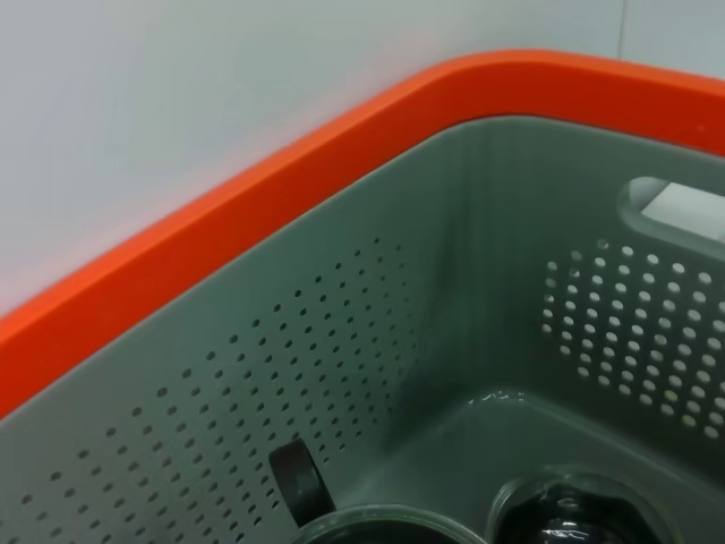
Which one is more in the foreground, point (x=90, y=139) or point (x=488, y=280)? Reply in plain English. Of the two, point (x=90, y=139) and point (x=488, y=280), the one nearest the camera is point (x=90, y=139).
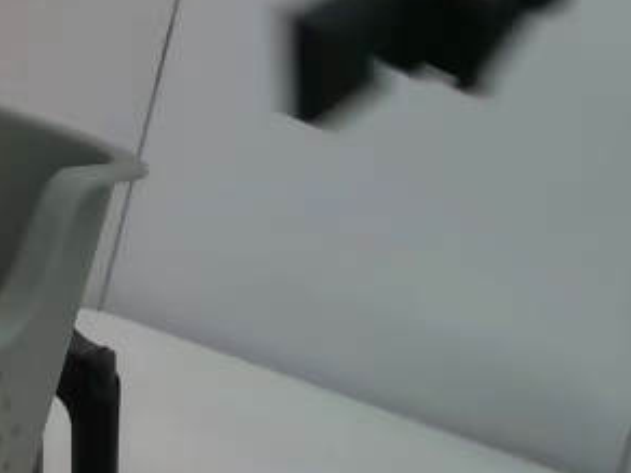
Which one is more in the foreground, point (x=253, y=240) or point (x=5, y=415)? Reply in plain English. Of the two, point (x=253, y=240) and point (x=5, y=415), the one nearest the camera is point (x=5, y=415).
